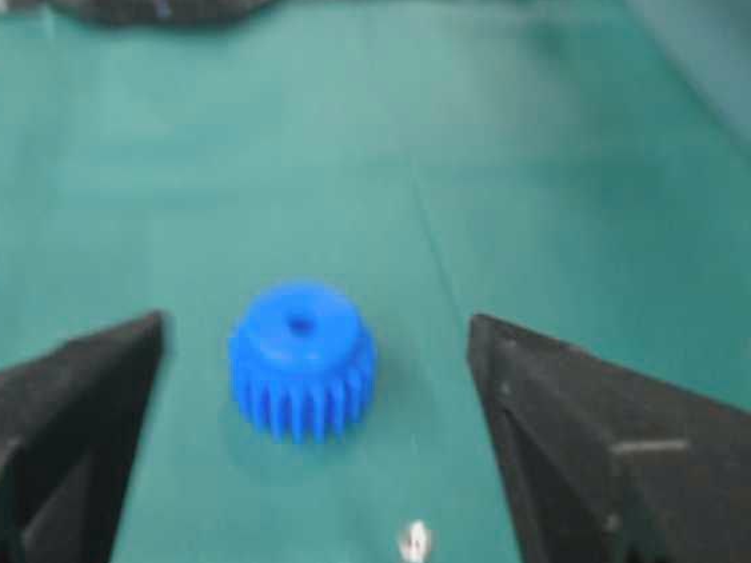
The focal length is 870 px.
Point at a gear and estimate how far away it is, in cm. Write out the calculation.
Position in the image: (299, 359)
Edges: (302, 283), (302, 442)
Apparent size = 442 - 283 = 159 px
True size ≈ 7.0 cm
Distance = focal length * true size / apparent size = 870 * 7.0 / 159 = 38.3 cm
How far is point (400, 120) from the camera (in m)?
0.565
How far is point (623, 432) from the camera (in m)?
0.101
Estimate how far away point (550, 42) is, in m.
0.642
